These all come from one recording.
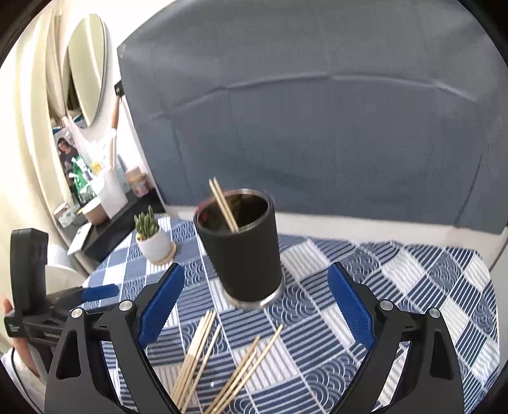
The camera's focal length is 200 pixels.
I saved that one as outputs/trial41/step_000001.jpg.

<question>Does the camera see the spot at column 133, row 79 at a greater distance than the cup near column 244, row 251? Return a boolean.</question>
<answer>true</answer>
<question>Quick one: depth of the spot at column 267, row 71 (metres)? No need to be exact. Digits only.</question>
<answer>0.30</answer>
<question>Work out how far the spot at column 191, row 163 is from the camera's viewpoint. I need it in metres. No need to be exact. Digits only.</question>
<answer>0.50</answer>
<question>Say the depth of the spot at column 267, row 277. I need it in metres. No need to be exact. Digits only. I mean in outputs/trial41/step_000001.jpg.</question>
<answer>0.27</answer>
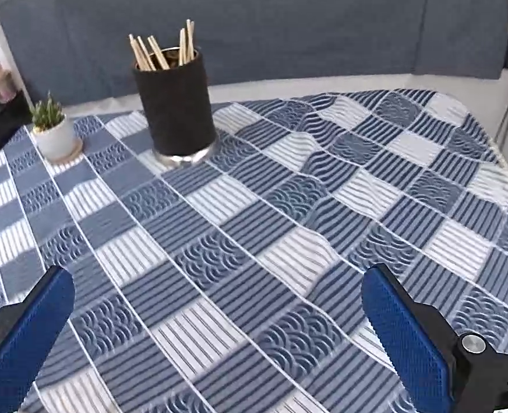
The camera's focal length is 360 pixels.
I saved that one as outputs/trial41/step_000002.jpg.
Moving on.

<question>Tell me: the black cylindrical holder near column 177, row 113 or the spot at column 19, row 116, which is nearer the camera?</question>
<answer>black cylindrical holder near column 177, row 113</answer>
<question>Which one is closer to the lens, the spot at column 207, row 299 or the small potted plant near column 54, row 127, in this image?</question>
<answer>spot at column 207, row 299</answer>
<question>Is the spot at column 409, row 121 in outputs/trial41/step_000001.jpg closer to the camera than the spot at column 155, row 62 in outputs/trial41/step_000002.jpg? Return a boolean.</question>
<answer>true</answer>
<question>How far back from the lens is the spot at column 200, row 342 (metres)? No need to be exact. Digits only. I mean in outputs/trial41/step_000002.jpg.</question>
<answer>0.35</answer>
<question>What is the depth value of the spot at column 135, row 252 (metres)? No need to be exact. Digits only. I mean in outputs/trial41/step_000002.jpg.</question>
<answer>0.44</answer>
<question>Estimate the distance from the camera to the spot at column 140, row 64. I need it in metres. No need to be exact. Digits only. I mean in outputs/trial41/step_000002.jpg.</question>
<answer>0.49</answer>
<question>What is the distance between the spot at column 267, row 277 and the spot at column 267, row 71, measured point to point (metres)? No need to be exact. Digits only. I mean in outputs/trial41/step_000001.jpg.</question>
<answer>0.36</answer>
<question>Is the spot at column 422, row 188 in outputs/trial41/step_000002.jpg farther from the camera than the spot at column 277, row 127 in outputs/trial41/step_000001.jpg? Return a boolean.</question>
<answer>true</answer>
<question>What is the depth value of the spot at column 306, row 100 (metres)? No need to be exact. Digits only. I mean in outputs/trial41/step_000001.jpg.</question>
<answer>0.31</answer>
